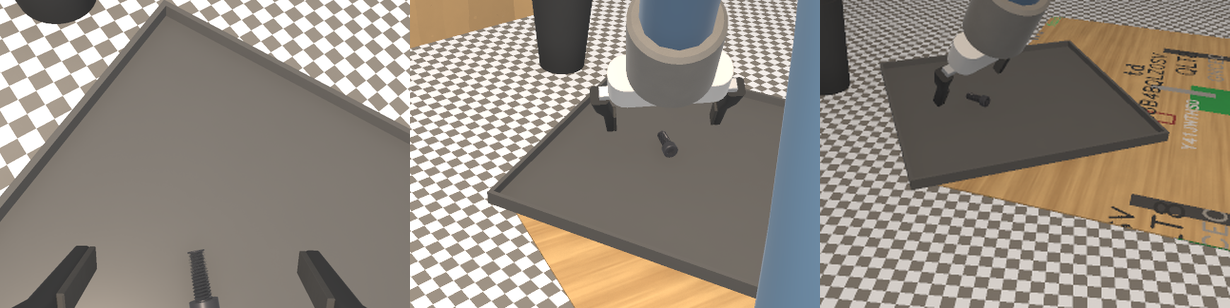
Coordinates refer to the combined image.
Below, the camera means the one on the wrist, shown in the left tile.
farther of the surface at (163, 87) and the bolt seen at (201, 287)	the surface at (163, 87)
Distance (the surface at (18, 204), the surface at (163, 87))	90 mm
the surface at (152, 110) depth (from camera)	155 mm
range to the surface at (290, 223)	144 mm
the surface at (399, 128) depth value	161 mm
